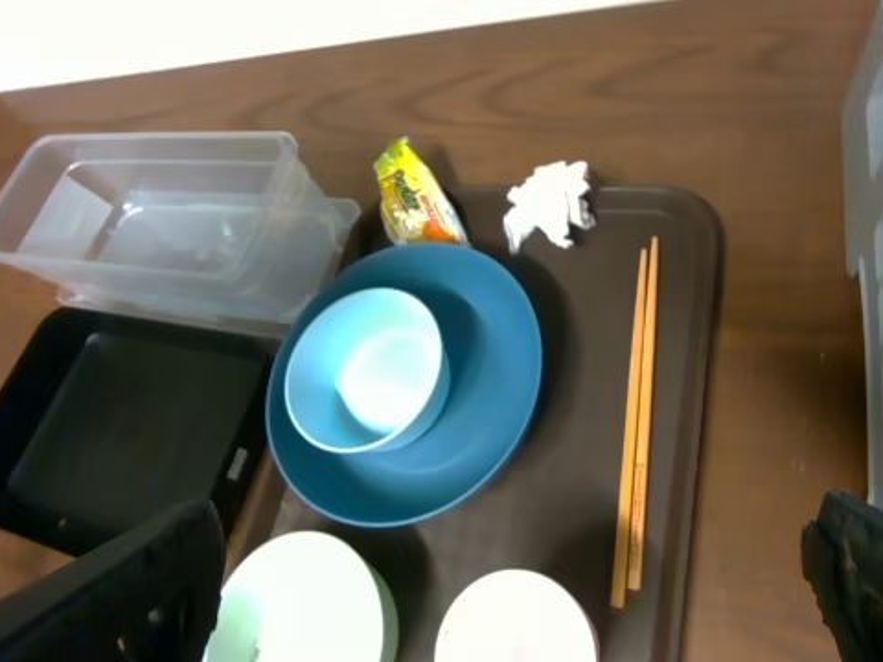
Looking at the small white tissue @ (550, 208) and the black tray @ (534, 525), the one lying closer to the gripper's fingertips is the black tray.
Vertical direction in the photo, the black tray @ (534, 525) to the chopstick @ (641, 295): up.
Side of the chopstick @ (641, 295) the gripper is on (as seen in the image): left
